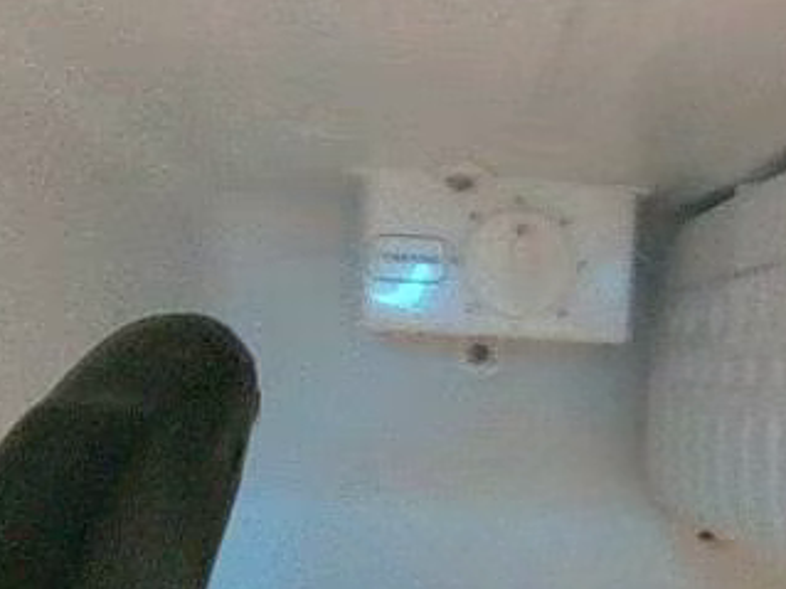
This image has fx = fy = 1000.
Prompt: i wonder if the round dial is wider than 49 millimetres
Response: No

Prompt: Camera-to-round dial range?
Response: Approximately 284 millimetres.

